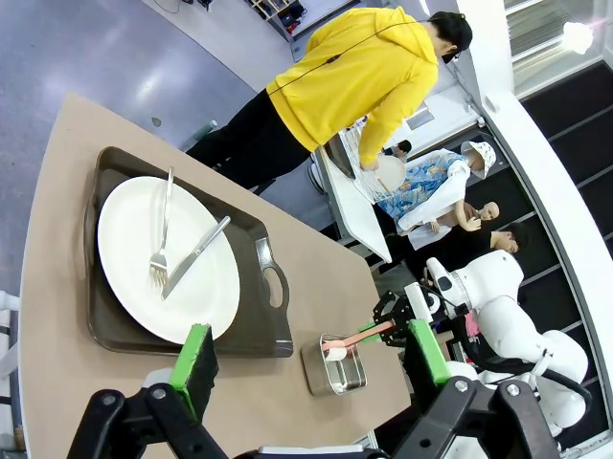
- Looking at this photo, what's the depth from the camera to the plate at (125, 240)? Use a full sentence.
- The plate at (125, 240) lies at roughly 41 centimetres from the camera.
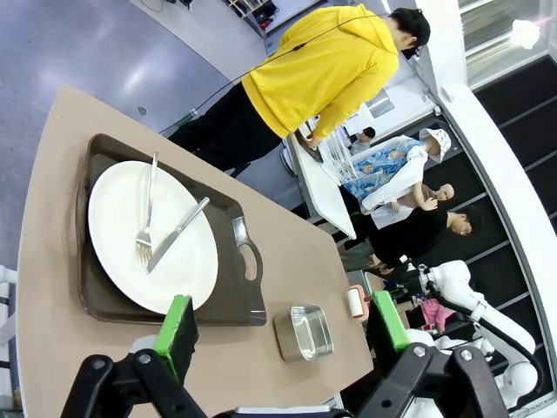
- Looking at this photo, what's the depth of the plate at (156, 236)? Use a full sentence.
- The plate at (156, 236) lies at roughly 47 centimetres from the camera.
